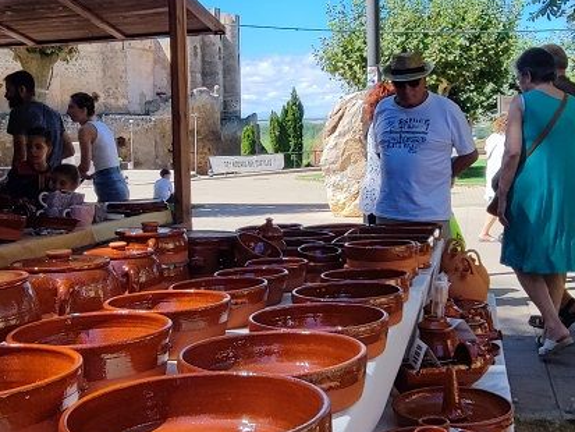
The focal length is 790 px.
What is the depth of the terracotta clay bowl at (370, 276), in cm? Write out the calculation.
Opposite edges: (323, 273), (410, 285)
True size: about 26.3 cm
Size in the image = sqrt((410 - 323)^2 + (285 - 273)^2) = 88 px
Depth = focal length * true size / size in the image = 790 * 26.3 / 88 = 236.1 cm
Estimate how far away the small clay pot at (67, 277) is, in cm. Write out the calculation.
Opposite edges: (11, 266), (126, 289)
True size: about 27.9 cm
Size in the image = sqrt((126 - 11)^2 + (289 - 266)^2) = 117 px
Depth = focal length * true size / size in the image = 790 * 27.9 / 117 = 188.4 cm
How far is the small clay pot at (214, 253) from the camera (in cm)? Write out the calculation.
Opposite edges: (188, 253), (236, 253)
True size: about 16.7 cm
Size in the image = 236 - 188 = 48 px
Depth = focal length * true size / size in the image = 790 * 16.7 / 48 = 274.9 cm
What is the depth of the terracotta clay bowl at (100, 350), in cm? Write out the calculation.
Opposite edges: (7, 341), (172, 323)
True size: about 30.8 cm
Size in the image = sqrt((172 - 7)^2 + (341 - 323)^2) = 166 px
Depth = focal length * true size / size in the image = 790 * 30.8 / 166 = 146.6 cm
